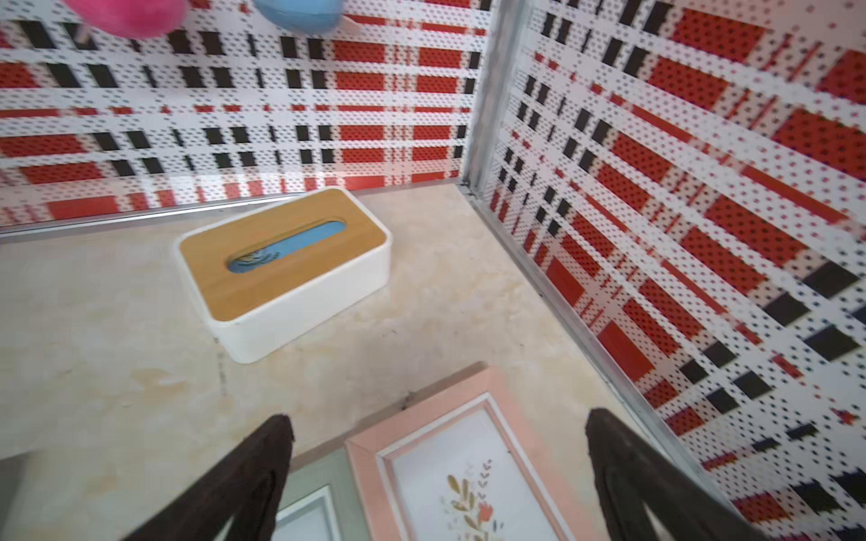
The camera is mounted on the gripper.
The white tissue box has a width of 191 mm.
The camera sees the white tissue box at a depth of 292 mm.
